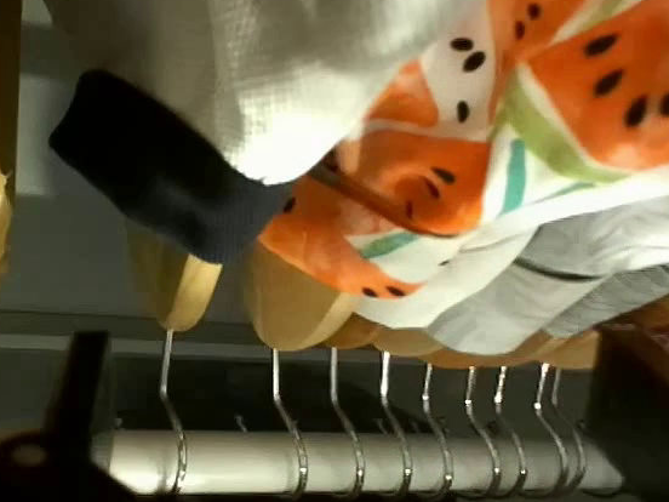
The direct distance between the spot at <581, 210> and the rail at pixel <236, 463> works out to 17 cm.
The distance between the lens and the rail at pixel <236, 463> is 35 cm.
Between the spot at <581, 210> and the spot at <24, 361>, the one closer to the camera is the spot at <581, 210>.
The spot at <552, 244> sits 28 cm from the camera.
